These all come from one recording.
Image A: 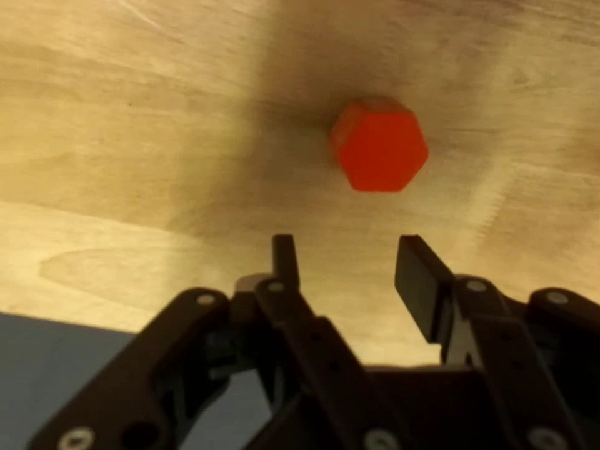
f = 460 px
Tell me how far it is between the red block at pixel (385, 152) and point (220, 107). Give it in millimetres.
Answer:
78
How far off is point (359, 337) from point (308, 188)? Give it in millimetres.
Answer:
102
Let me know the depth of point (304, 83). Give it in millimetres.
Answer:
205
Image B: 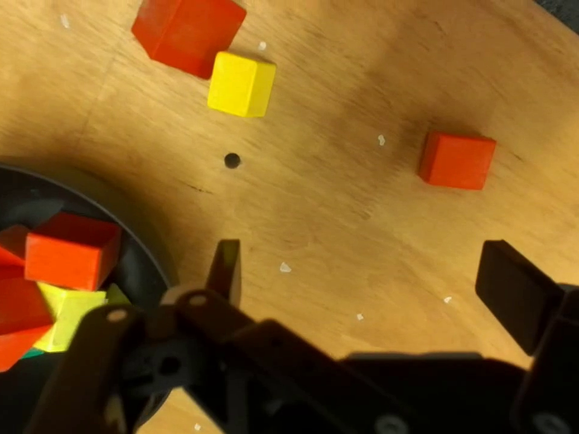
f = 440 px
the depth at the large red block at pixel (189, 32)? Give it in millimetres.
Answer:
203
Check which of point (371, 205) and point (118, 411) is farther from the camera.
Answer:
point (371, 205)
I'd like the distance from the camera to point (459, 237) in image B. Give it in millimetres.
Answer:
278
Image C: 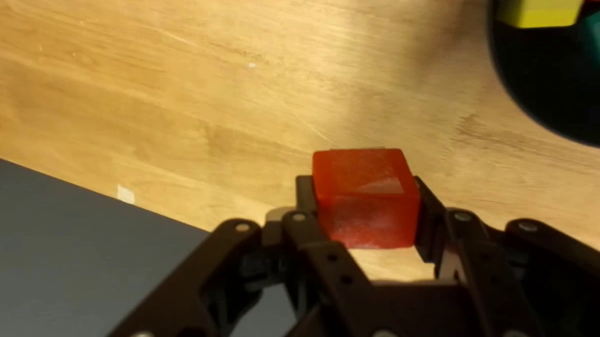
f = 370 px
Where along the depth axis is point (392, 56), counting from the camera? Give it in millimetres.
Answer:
274
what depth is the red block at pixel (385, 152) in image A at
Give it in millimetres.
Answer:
181
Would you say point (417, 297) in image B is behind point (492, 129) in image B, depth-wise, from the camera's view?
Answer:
Yes
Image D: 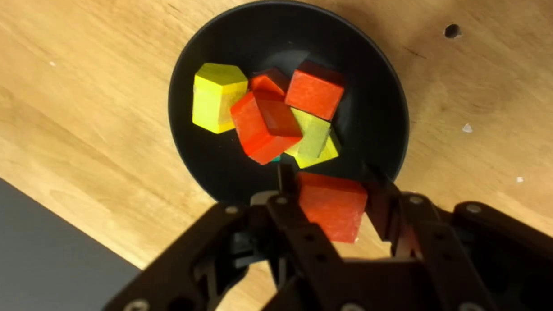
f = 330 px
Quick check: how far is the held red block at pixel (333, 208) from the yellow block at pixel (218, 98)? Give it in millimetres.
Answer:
120
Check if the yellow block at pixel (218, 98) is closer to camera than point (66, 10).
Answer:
Yes
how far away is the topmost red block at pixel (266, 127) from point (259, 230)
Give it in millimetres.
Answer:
112
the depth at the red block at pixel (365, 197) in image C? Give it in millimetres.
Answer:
137
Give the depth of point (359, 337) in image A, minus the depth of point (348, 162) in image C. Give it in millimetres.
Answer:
122
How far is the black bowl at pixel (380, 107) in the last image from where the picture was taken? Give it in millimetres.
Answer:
236
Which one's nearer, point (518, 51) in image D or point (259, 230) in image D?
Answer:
point (259, 230) in image D
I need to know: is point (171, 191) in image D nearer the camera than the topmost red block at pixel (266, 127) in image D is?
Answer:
No
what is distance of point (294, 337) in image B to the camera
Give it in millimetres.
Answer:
93
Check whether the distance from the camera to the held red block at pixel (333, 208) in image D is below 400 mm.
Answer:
Yes
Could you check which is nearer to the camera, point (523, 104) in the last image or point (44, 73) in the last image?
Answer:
point (523, 104) in the last image
